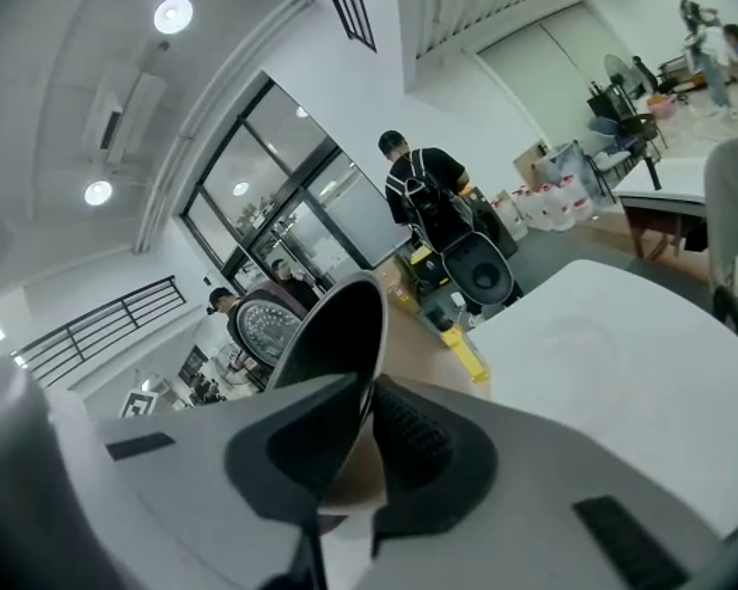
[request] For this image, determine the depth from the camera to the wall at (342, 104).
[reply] 2.25 m
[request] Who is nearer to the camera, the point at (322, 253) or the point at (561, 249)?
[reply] the point at (561, 249)
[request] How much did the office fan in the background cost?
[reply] Can't tell from the photo.
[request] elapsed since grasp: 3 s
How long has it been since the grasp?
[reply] It has been 3 s since the grasp.
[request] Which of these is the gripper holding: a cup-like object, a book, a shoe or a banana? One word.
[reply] Cup
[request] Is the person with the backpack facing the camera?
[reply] No, they have their back to the camera.
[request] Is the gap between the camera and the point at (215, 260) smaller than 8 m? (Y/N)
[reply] Y
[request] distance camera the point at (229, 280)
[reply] 4.04 m
